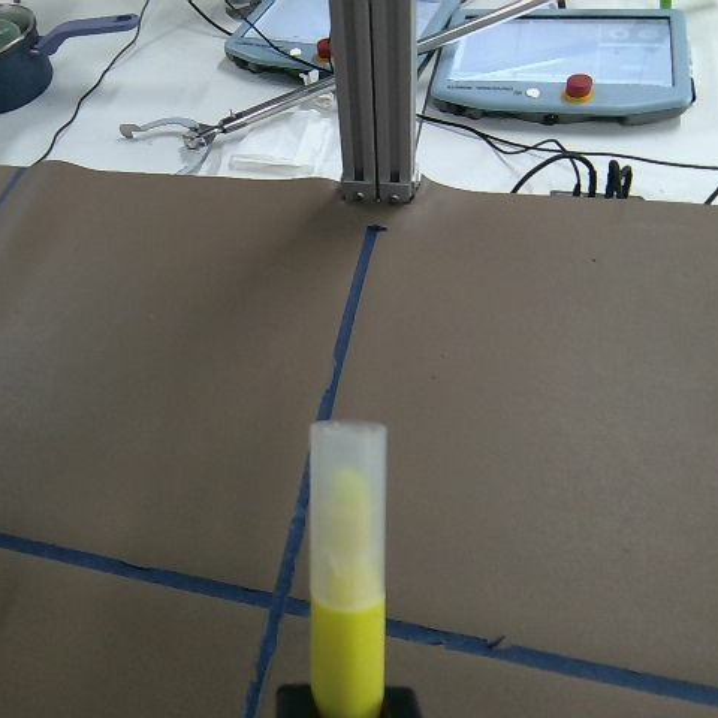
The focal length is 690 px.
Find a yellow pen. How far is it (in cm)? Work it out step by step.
Location: (349, 449)
Edge pixels: (311, 569), (383, 569)
Apparent size = 383 - 311 = 72 px
True size: about 1.5 cm
Depth = focal length * true size / apparent size = 690 * 1.5 / 72 = 14.4 cm
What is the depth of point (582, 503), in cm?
44.3
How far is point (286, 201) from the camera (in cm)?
66.2
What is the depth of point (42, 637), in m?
0.437
